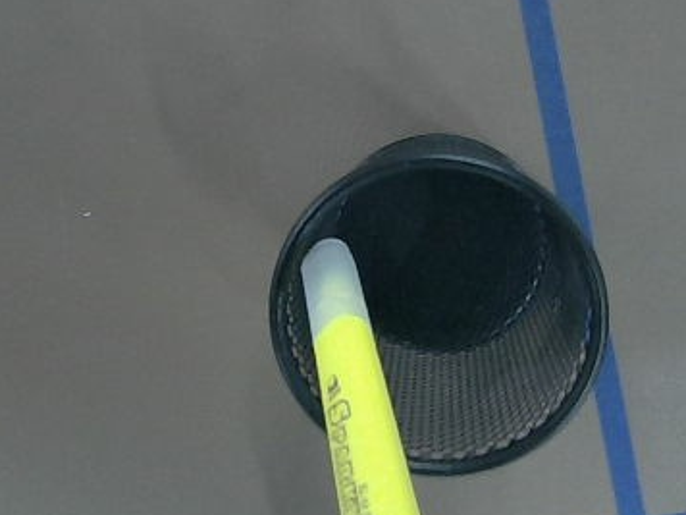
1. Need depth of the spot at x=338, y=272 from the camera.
262mm
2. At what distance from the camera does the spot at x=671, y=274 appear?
328mm
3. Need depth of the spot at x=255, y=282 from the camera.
345mm
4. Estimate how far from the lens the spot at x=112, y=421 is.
364mm
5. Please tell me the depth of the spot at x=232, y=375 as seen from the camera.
355mm
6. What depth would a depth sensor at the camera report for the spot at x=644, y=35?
310mm
